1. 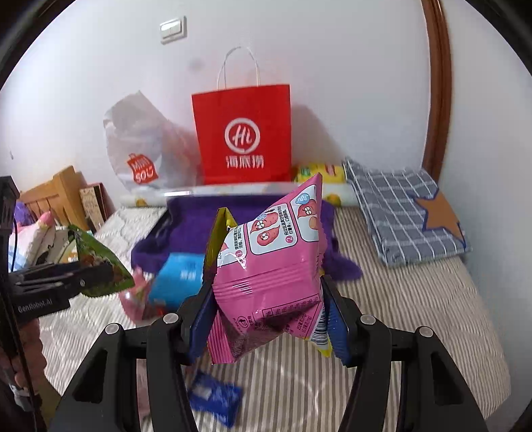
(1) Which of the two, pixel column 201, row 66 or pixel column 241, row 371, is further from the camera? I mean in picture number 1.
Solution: Pixel column 201, row 66.
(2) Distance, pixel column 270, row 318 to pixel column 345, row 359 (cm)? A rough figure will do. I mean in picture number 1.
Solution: Roughly 4cm.
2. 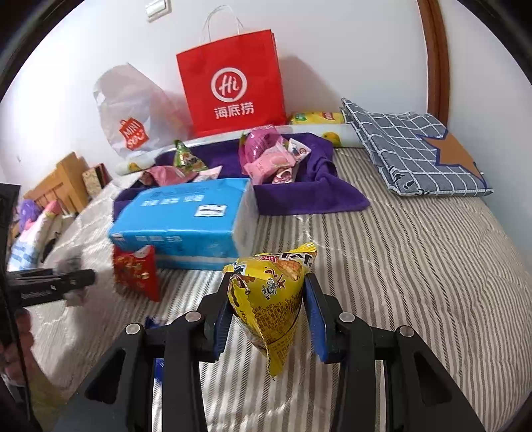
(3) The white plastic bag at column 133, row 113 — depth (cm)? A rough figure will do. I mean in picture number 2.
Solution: Roughly 36cm.
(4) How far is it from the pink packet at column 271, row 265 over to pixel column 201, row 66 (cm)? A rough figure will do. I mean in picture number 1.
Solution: Roughly 61cm.
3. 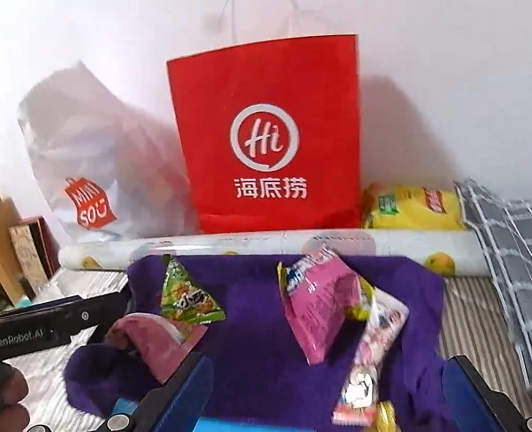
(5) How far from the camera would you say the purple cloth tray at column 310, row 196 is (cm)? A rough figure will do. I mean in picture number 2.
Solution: Roughly 23cm.
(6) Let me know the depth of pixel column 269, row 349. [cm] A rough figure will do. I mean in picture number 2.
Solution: Roughly 9cm.
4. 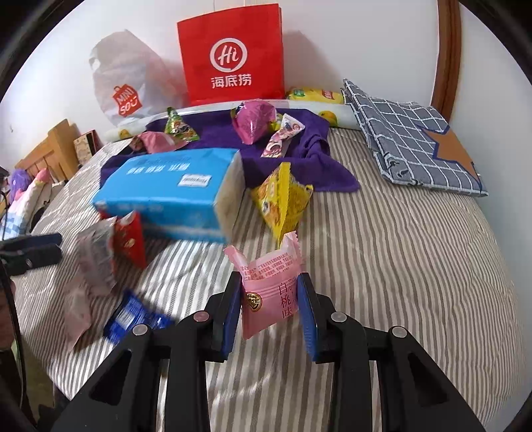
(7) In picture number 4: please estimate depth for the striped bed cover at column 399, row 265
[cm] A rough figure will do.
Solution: Roughly 16cm.
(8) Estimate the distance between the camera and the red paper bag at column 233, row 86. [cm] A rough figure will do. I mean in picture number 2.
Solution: Roughly 37cm.
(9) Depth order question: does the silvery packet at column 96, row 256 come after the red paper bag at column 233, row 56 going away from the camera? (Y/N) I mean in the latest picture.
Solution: N.
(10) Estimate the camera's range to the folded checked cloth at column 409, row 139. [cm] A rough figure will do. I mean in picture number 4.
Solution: Roughly 28cm.
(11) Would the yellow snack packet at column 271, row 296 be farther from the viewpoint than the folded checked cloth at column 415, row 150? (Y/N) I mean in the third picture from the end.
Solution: N.
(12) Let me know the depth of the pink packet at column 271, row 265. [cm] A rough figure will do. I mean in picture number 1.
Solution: Roughly 9cm.
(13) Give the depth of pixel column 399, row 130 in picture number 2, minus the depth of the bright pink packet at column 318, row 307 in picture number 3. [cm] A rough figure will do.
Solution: 8cm.
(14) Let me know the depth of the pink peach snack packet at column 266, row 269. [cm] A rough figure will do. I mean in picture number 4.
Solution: Roughly 11cm.
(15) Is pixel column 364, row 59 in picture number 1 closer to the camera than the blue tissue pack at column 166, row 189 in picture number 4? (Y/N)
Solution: N.
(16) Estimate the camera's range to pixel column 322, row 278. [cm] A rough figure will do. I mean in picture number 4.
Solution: Roughly 16cm.
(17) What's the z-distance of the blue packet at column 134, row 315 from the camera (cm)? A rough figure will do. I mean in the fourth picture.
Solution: Roughly 12cm.
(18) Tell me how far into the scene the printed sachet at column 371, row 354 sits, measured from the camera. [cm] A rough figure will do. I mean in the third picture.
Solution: Roughly 23cm.
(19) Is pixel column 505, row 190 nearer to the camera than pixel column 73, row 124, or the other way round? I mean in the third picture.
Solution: Pixel column 73, row 124.
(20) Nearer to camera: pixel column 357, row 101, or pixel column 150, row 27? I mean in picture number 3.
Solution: Pixel column 357, row 101.
